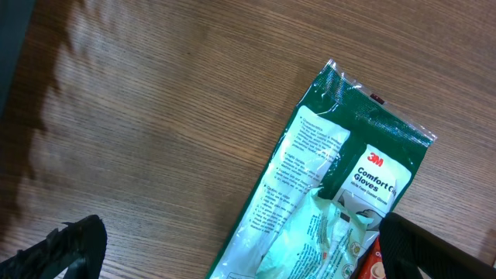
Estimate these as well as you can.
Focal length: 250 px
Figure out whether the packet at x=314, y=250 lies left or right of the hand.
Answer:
Right.
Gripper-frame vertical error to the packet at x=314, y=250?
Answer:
Down by 93 mm.
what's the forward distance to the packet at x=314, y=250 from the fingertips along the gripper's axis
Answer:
About 69 mm.
